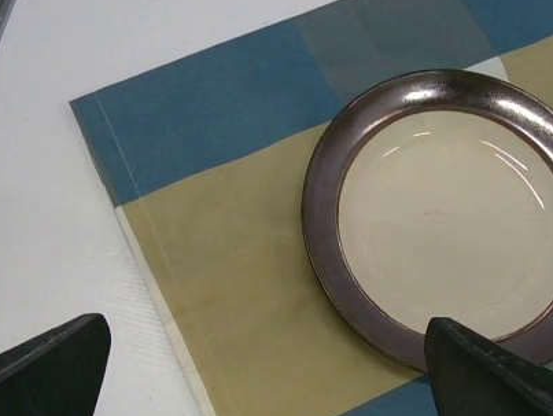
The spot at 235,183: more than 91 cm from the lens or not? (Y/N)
N
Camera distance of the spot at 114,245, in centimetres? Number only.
37.4
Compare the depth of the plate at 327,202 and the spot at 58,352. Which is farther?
plate at 327,202
